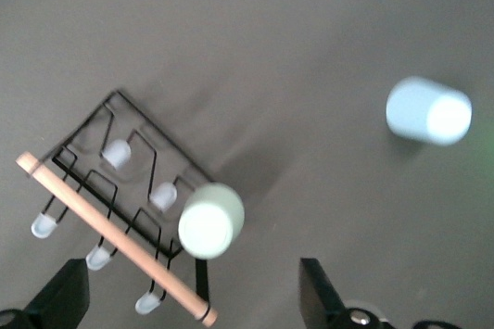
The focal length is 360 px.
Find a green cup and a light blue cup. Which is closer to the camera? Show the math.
Green cup: at (210, 220), depth ≈ 35.5 cm
Light blue cup: at (428, 110), depth ≈ 42.3 cm
Comparison: 35.5 < 42.3
Answer: green cup
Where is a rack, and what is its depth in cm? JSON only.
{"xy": [129, 199], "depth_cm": 50.7}
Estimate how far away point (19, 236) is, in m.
0.506
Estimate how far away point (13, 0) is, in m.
0.428
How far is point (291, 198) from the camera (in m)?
0.530
